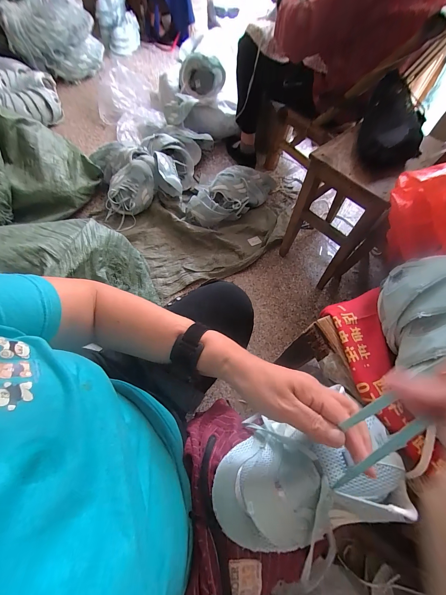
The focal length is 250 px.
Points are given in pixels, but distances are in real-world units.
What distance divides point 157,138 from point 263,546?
4.382ft

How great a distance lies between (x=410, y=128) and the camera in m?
0.589

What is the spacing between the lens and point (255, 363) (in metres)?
0.278

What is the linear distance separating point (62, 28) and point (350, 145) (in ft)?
6.333

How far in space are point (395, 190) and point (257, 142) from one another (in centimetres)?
104.0

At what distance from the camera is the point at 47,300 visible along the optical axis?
0.264 m

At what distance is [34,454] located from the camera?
0.560 ft

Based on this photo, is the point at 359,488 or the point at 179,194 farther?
the point at 179,194

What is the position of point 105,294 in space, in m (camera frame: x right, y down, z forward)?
(-0.153, -0.004, 0.330)

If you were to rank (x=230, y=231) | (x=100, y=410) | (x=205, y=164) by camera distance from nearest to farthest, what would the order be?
(x=100, y=410) < (x=230, y=231) < (x=205, y=164)

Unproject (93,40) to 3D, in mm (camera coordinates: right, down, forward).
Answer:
(-847, -1685, 1662)

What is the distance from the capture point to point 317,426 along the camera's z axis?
23.7cm

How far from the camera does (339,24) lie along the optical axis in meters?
0.664

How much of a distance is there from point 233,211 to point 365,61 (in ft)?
1.907

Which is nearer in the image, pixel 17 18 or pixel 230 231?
pixel 230 231

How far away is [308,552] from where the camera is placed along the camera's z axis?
303mm

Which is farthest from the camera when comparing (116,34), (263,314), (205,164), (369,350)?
(116,34)

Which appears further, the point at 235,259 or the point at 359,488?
the point at 235,259

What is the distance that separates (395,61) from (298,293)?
2.201ft

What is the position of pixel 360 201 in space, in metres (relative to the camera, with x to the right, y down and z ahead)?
(0.344, -0.241, 0.634)

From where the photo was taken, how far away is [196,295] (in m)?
0.483

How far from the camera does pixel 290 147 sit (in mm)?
1045

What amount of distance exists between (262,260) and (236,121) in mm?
667
